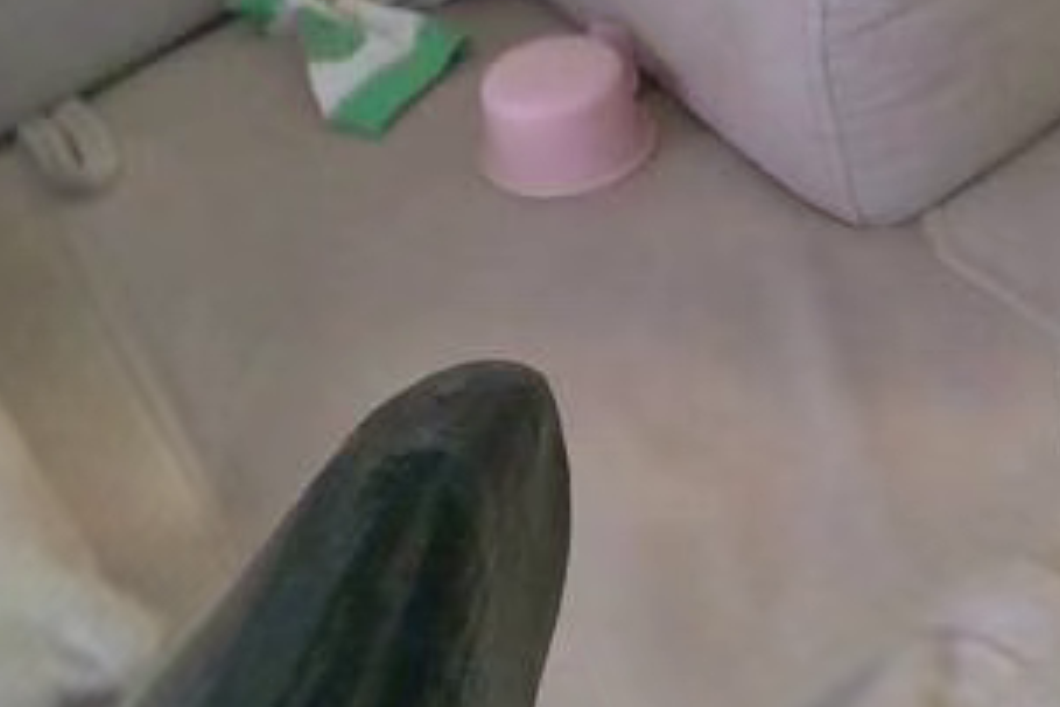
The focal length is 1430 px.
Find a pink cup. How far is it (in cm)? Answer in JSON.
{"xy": [568, 127], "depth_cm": 61.2}
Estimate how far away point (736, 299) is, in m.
0.556
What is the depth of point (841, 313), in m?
0.536
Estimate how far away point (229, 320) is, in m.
0.628
